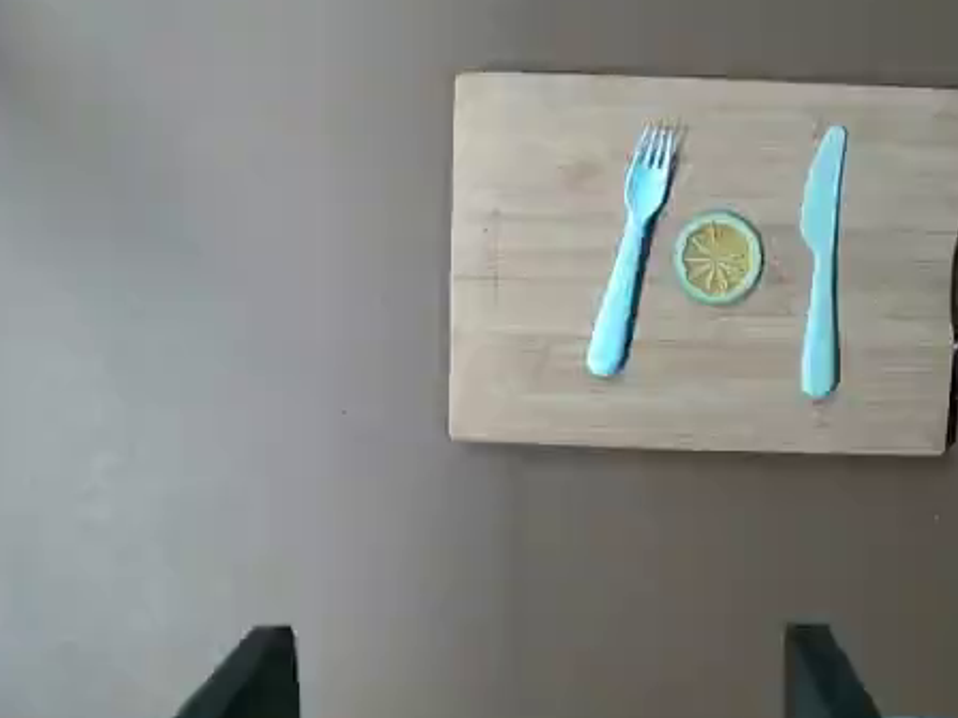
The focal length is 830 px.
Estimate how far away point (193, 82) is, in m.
0.547
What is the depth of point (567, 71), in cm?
54.2
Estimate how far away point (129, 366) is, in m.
0.568
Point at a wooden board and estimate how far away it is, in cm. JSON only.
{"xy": [524, 362], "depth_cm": 55.3}
